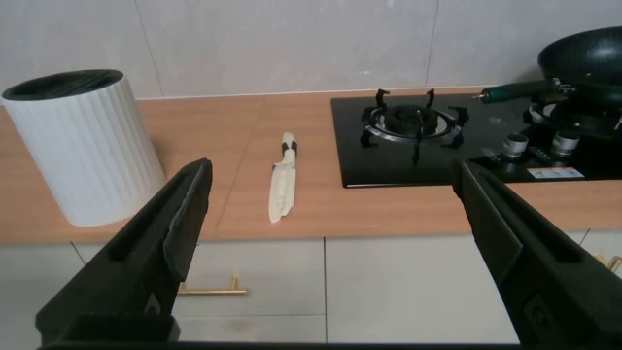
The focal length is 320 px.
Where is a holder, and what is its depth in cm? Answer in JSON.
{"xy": [87, 136], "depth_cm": 41.0}
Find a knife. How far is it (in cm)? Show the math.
Pixel: (282, 180)
Endpoints: (271, 177), (295, 179)
Size in the image = sqrt((295 - 271)^2 + (179 - 177)^2) = 24 px
Actual size: about 3.9 cm
Distance = focal length * actual size / size in the image = 320 * 3.9 / 24 = 52.0 cm
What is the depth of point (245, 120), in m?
0.72
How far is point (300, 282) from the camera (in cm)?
57.4
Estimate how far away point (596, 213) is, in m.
0.47
